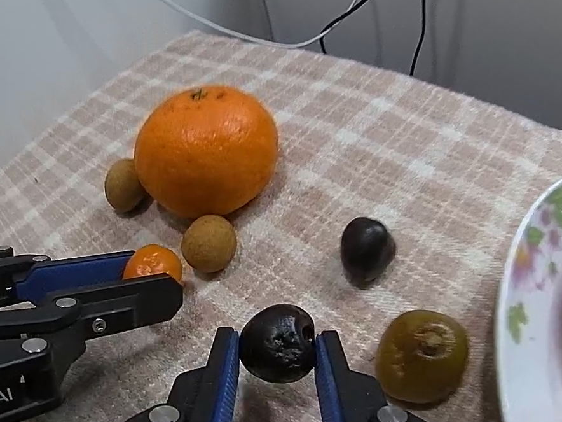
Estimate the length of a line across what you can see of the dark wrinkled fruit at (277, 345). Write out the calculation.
Actual size ~ 2.5 cm
Edges: (277, 304), (277, 382)
Apparent size = 382 - 304 = 78 px
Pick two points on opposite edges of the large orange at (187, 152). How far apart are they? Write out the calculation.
Actual size ~ 7.0 cm
Edges: (135, 158), (277, 144)
Apparent size = sqrt((277 - 135)**2 + (158 - 144)**2) = 143 px
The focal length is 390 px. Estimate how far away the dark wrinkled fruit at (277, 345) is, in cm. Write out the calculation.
Depth = focal length * actual size / apparent size = 390 * 2.5 / 78 = 12.5 cm
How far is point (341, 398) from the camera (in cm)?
8.7
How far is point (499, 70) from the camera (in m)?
0.32
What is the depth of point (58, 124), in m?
0.31
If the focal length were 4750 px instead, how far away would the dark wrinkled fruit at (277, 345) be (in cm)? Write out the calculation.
Depth = focal length * actual size / apparent size = 4750 * 2.5 / 78 = 152.2 cm
